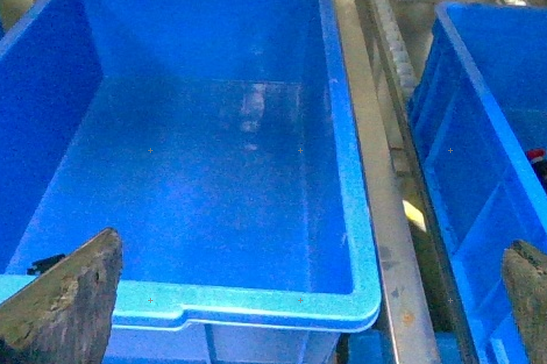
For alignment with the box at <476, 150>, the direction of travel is right.
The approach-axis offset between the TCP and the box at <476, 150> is 12.1 in.
